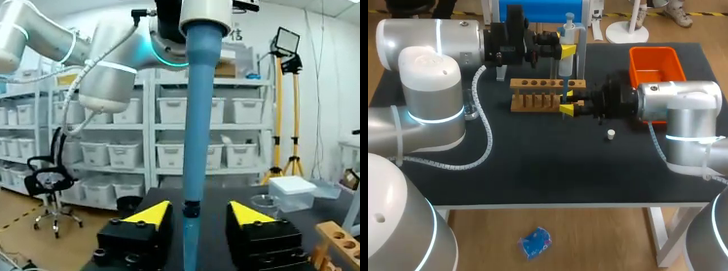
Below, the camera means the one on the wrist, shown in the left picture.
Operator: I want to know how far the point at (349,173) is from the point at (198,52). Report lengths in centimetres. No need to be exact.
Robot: ~255 centimetres
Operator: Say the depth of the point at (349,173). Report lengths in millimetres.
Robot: ~1714 millimetres
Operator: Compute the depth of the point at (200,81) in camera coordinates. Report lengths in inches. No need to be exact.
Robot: ~3 inches
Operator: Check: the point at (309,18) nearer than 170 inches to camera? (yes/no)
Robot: yes
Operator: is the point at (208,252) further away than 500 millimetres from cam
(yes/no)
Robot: no
